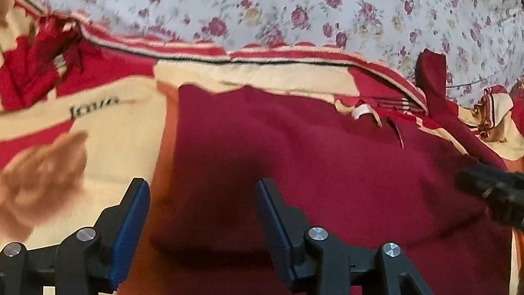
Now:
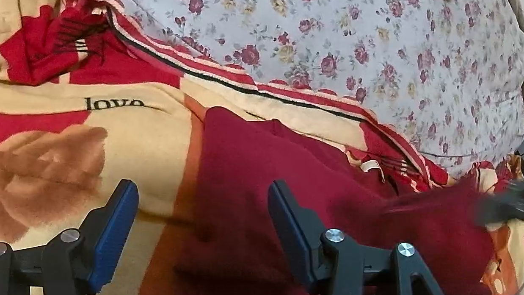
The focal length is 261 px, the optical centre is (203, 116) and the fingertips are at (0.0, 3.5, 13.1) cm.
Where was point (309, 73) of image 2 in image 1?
[280, 30]
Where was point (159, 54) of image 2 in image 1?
[131, 49]
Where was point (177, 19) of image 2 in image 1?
[141, 12]
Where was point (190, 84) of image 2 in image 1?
[163, 69]
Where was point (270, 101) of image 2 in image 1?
[245, 66]
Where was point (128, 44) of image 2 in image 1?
[101, 48]
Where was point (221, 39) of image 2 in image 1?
[186, 19]
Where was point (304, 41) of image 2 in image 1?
[268, 0]
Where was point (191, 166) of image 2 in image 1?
[168, 148]
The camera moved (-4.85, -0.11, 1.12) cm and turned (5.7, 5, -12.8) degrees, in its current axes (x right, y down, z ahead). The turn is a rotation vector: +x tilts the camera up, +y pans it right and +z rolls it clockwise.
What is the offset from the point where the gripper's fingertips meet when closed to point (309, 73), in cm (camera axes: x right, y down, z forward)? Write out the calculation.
Match in image 1: (280, 30)
Lens distortion: small
Without the rotation = (280, 30) rotated by (-5.7, -5, 12.8) degrees = (268, 75)
Shift in x = 268 - 309 = -41 px
Pixels from centre = 268 - 203 = 65 px
Depth = (focal length · move right - pixels from centre · move ahead) / shift = (261 · (-4.85) - 65 · 1.12) / (-41) = (-1265.85 - 72.8) / (-41) = -1338.65 / (-41) = 32.7 cm
Right of the camera ≈ 14.2 cm
Down from the camera ≈ -5.9 cm
Offset = (right, down, depth) - fingertips = (14.2, -5.9, 32.7) - (0.0, 3.5, 13.1) = (14.2, -9.4, 19.6) cm
Between the fingers? no
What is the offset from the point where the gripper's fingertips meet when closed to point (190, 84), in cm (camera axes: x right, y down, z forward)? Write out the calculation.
Match in image 1: (163, 69)
Lens distortion: small
Without the rotation = (163, 69) rotated by (-5.7, -5, 12.8) degrees = (149, 85)
Shift in x = 149 - 190 = -41 px
Pixels from centre = 149 - 203 = -54 px
Depth = (focal length · move right - pixels from centre · move ahead) / shift = (261 · (-4.85) - (-54) · 1.12) / (-41) = (-1265.85 - (-60.48)) / (-41) = -1205.37 / (-41) = 29.4 cm
Right of the camera = (x - centre x) · depth / focal length = (190 - 203) · 29.4 / 261 = -1.5 cm
Down from the camera = (y - centre y) · depth / focal length = (84 - 116) · 29.4 / 261 = -3.6 cm
Offset = (right, down, depth) - fingertips = (-1.5, -3.6, 29.4) - (0.0, 3.5, 13.1) = (-1.5, -7.1, 16.3) cm
Between the fingers? no
